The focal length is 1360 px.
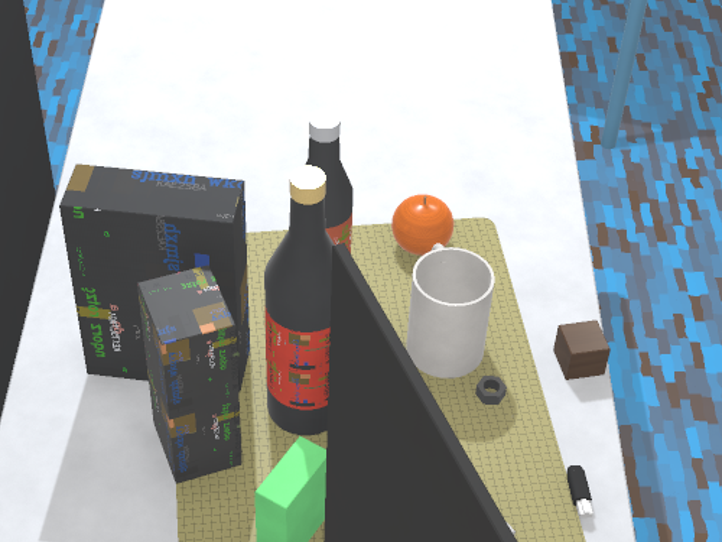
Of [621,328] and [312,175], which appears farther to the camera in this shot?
[621,328]

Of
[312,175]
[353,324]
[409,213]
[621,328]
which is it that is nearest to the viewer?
[353,324]

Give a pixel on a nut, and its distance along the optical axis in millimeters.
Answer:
[494,385], 1362 millimeters

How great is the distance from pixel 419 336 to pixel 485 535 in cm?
61.7

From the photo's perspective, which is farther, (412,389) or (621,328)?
(621,328)

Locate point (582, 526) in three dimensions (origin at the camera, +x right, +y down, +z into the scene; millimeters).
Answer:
(202, 234, 1259)

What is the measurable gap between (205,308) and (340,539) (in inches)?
9.25

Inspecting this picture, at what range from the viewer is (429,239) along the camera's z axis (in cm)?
145.5

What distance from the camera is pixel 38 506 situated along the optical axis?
4.096ft

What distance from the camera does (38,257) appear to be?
6.991 feet

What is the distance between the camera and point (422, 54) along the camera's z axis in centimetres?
175.4

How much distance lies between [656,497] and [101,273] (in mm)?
1071

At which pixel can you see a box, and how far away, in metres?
(192, 372), 1.167 metres

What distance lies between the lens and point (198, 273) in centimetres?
118.6

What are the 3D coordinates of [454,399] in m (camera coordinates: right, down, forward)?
(0.092, 0.127, 1.355)

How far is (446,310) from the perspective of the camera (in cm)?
130.3

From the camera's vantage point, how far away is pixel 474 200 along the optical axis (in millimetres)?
1563

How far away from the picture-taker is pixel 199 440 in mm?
1237

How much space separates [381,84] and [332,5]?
18.3 centimetres
